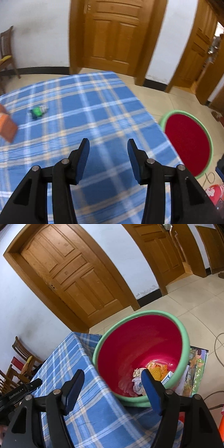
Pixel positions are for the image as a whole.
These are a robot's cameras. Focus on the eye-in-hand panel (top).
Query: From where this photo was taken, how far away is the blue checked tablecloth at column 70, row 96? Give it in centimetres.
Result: Approx. 26.3 centimeters
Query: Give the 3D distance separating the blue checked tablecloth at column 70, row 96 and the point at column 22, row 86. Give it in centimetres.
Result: Approx. 143.6 centimeters
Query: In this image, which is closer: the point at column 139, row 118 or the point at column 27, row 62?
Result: The point at column 139, row 118
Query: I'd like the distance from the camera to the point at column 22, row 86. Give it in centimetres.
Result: Approx. 106.1 centimeters
